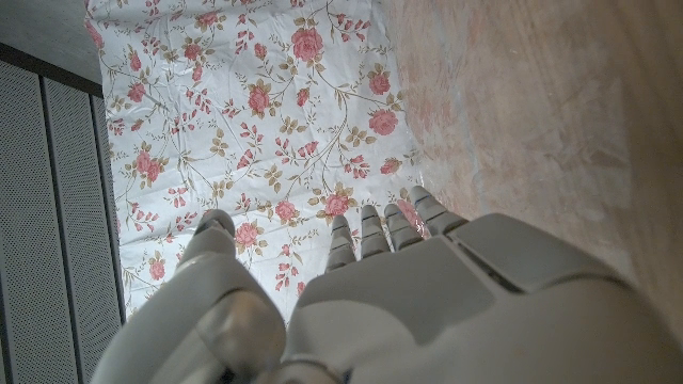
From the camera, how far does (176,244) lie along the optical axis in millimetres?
645

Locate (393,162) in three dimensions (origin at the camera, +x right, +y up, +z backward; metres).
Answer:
(0.133, 0.075, -0.553)

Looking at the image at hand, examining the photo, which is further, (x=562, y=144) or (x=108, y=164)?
(x=108, y=164)

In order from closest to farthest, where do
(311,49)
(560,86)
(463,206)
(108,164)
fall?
1. (560,86)
2. (463,206)
3. (311,49)
4. (108,164)

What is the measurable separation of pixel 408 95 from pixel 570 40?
391 mm

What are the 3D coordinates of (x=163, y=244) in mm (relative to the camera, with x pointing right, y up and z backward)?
(-472, -118, -653)

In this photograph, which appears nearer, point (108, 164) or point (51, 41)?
point (51, 41)

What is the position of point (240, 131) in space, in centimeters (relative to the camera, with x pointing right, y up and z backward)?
(-25.6, 16.4, -64.1)

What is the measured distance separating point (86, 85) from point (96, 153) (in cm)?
37.2

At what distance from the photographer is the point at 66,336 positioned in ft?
3.402

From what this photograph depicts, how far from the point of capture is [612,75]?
0.104m

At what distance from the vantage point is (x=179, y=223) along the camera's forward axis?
659 mm

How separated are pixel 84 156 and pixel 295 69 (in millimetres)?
1369

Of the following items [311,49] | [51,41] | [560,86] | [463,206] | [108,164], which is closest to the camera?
[560,86]

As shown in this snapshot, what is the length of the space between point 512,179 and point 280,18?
2.225 ft

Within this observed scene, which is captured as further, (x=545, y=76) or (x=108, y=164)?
(x=108, y=164)

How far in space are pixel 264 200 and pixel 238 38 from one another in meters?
0.420

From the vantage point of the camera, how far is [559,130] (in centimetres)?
13.7

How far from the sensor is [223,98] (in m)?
0.650

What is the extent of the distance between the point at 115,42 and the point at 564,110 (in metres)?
1.092

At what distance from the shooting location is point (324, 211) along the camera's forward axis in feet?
1.882

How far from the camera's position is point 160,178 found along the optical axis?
0.676 m

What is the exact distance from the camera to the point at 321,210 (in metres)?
0.575
